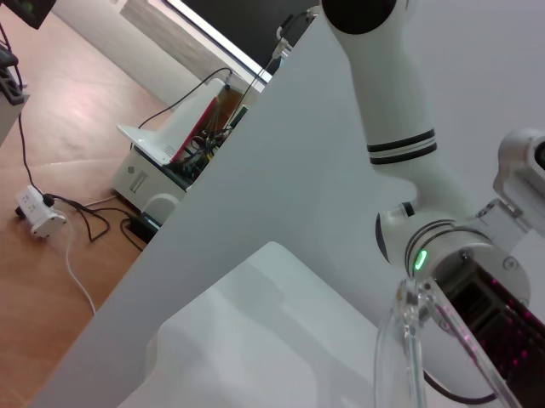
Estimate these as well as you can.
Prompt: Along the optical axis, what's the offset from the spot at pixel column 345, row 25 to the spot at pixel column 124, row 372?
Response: roughly 55.8 cm

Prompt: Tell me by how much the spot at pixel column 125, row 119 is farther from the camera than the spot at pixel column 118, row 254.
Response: roughly 118.8 cm

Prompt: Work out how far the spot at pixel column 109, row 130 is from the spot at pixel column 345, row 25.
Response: roughly 256.2 cm

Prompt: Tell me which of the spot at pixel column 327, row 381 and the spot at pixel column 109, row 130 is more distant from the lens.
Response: the spot at pixel column 109, row 130

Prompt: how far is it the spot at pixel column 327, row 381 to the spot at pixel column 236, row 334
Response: roughly 11.9 cm

